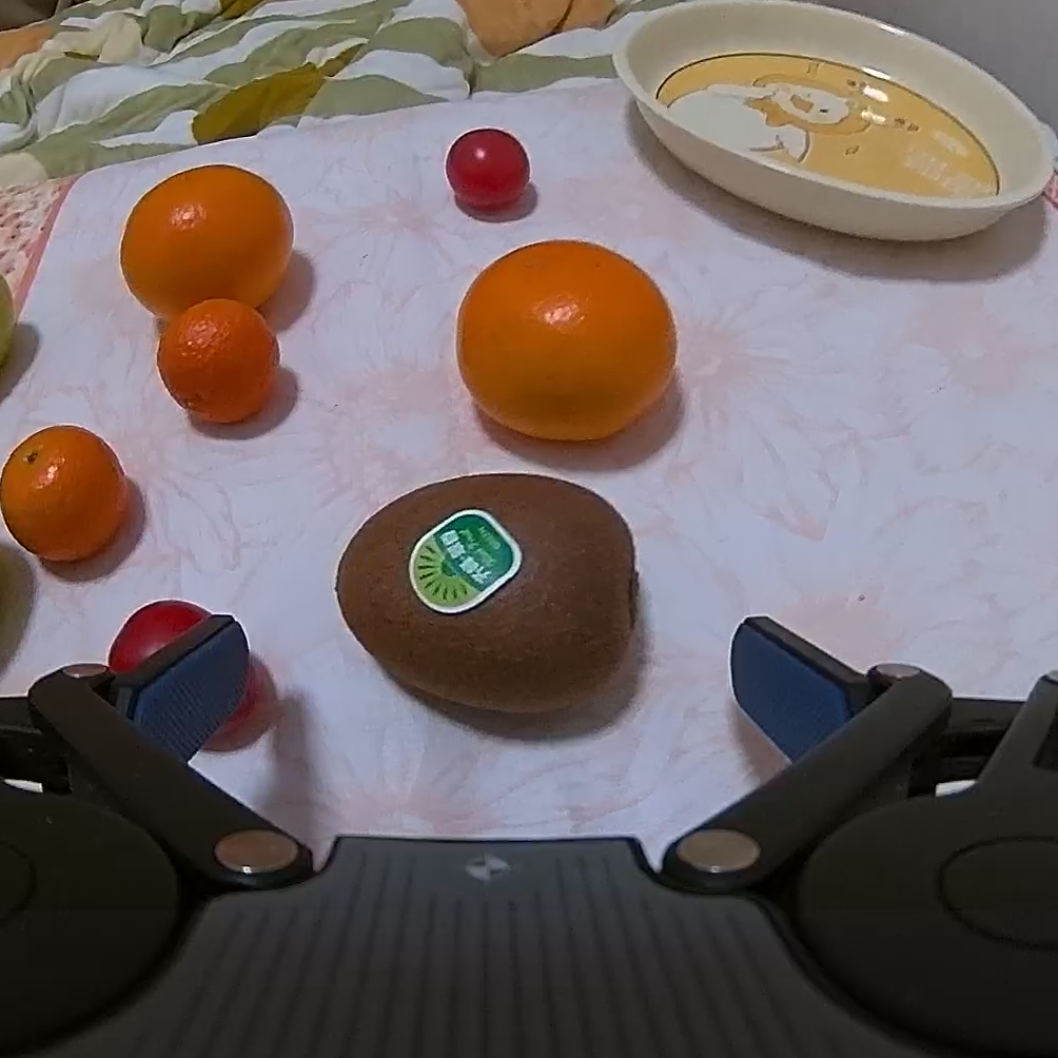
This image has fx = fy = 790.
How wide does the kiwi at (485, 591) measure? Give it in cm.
6.2 centimeters

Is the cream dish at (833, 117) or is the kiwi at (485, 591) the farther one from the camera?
the cream dish

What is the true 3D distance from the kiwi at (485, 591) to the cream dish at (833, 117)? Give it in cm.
29.9 centimeters

